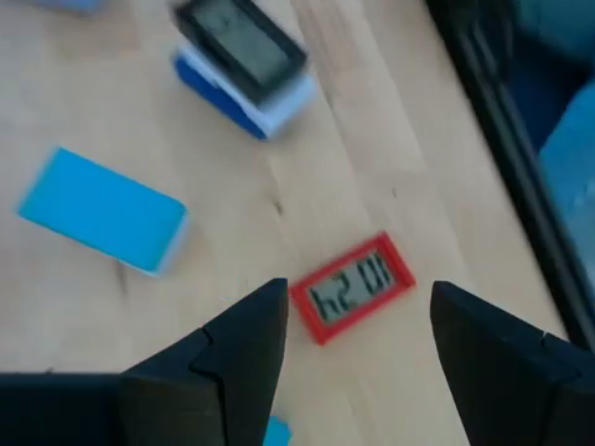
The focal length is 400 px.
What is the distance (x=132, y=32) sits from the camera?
0.241 m

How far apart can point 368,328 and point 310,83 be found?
13.8cm

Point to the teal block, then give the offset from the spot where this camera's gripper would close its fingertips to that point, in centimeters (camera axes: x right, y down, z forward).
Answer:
[107,226], offset (-10.1, -1.9, 7.5)

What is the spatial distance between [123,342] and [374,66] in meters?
0.220

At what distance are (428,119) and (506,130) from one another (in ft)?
0.175

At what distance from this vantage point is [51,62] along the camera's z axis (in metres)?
0.230

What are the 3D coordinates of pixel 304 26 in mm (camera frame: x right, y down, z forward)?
(5, -126, 258)

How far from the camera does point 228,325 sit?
0.252 ft

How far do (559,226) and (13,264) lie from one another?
0.313 metres

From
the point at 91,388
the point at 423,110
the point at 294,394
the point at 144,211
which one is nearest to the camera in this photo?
the point at 91,388

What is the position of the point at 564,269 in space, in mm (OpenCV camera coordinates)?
(170, 30, 243)

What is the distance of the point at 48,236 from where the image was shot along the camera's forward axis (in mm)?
210

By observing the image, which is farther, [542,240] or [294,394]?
[542,240]

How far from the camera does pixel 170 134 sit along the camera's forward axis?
0.231 metres

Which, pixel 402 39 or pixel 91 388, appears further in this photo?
pixel 402 39

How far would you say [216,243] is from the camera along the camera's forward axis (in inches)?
8.70

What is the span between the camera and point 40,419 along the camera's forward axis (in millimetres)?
38

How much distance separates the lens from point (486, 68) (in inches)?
10.48
